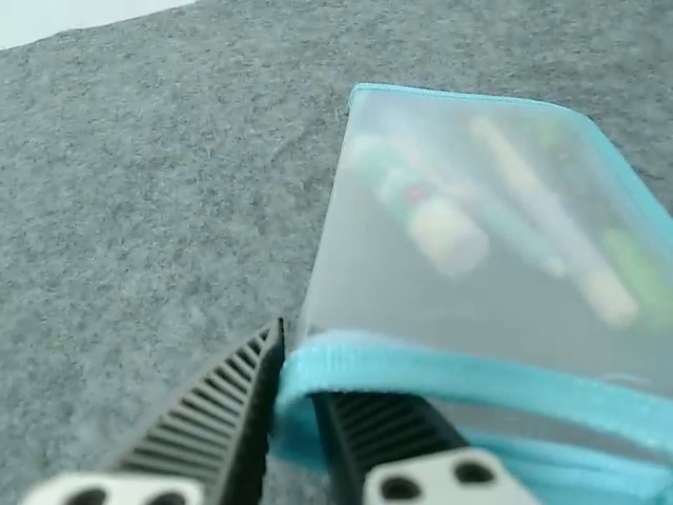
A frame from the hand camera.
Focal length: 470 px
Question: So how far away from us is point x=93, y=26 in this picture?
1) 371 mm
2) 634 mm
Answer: 1

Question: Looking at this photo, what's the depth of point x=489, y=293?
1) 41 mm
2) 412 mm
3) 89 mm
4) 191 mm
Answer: 4

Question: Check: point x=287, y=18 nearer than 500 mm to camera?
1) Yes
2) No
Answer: 1

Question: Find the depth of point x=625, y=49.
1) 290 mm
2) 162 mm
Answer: 1

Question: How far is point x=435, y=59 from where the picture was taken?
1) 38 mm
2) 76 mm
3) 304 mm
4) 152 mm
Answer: 3

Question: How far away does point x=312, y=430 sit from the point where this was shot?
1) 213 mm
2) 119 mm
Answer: 2

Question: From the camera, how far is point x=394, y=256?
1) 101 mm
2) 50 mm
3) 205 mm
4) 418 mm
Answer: 3

